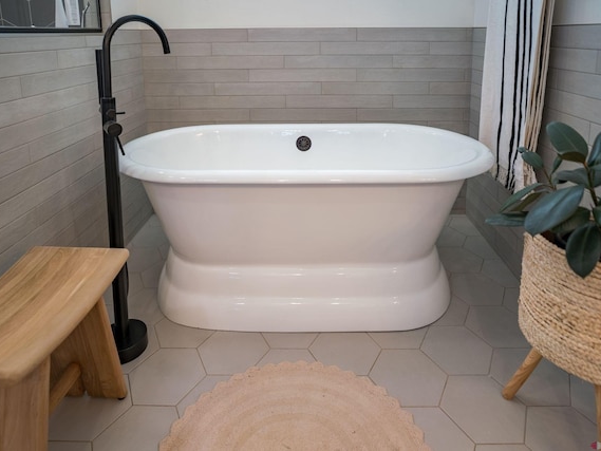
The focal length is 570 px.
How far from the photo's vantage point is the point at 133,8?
10.8 feet

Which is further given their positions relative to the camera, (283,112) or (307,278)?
(283,112)

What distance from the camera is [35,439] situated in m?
1.40

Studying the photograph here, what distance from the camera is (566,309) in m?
1.54

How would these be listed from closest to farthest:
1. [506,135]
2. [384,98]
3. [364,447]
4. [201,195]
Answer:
[364,447] < [201,195] < [506,135] < [384,98]

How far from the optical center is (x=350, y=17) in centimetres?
334

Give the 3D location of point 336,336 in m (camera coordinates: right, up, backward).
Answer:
(0.15, -0.45, -2.35)

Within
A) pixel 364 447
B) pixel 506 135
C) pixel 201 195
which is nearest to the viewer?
pixel 364 447

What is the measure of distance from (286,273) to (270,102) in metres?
1.45

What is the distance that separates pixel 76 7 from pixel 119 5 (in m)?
0.46

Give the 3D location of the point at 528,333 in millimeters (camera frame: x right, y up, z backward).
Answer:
(680, -321, -1717)

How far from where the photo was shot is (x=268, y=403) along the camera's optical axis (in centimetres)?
193

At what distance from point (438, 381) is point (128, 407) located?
1.08 metres

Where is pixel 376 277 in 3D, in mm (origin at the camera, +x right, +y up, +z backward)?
(316, -215, -2391)

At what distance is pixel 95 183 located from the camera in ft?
9.03

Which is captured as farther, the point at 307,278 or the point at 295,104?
the point at 295,104

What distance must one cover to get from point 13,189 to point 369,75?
2.16m

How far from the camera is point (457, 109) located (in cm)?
350

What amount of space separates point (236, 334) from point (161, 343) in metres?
0.30

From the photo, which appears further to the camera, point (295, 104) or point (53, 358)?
point (295, 104)

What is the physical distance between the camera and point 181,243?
2.38 metres

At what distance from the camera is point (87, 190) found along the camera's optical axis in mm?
2652

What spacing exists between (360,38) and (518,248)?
1507 millimetres
